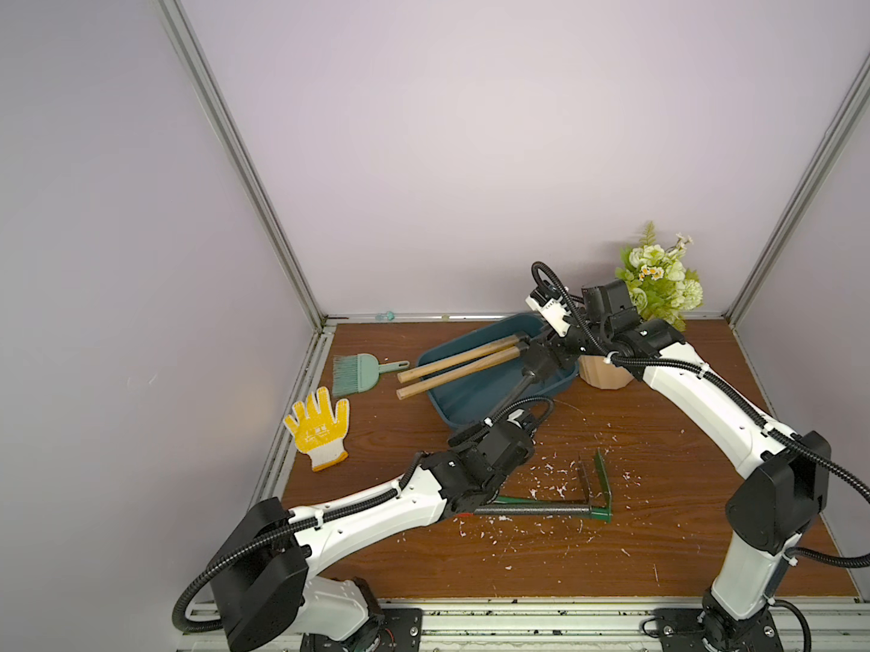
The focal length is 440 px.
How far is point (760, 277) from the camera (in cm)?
112.1
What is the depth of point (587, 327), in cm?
70.6
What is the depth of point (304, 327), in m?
1.240
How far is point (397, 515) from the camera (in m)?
0.508
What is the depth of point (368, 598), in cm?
66.2
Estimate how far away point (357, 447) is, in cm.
98.4
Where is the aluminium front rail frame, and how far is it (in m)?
(457, 634), 0.765 m
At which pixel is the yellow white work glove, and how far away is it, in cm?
(320, 434), 100.1 cm
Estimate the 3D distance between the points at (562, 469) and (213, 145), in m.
0.965
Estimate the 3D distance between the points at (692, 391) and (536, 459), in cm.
48.7
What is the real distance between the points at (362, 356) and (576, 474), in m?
0.625
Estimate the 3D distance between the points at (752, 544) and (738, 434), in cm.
13.4
